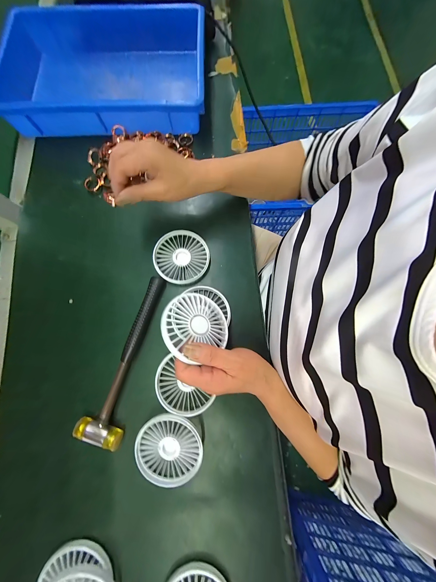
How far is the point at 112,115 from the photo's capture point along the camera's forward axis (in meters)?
0.341

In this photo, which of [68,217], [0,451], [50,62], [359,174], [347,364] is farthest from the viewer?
[50,62]

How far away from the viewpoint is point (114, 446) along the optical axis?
265 millimetres

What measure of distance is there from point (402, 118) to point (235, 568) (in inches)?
20.30

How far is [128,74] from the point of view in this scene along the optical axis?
40.1 centimetres

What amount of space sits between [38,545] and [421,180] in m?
0.580

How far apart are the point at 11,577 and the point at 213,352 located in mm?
396

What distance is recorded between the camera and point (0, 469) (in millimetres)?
272

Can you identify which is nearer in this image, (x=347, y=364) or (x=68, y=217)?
(x=347, y=364)

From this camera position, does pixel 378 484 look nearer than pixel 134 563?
Yes

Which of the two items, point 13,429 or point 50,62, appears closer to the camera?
point 13,429

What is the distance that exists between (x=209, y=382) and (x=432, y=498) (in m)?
0.183

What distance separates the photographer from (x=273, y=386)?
0.237 meters

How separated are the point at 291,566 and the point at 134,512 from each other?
208 millimetres

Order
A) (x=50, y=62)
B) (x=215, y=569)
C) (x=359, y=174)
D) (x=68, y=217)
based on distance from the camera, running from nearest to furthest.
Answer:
(x=359, y=174) → (x=215, y=569) → (x=68, y=217) → (x=50, y=62)

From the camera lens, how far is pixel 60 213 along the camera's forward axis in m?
0.356

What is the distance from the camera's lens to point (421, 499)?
14.2 cm

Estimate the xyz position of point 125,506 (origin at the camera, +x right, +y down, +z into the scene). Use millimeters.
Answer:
(-123, 285, 261)

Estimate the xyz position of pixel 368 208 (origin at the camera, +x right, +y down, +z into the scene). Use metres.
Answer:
(0.135, -0.074, 0.177)

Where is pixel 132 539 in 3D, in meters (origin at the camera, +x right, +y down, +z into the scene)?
(-0.112, 0.322, 0.256)

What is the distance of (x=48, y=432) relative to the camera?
0.284 metres

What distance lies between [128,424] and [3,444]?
0.167 meters

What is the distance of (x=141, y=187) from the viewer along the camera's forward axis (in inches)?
9.65
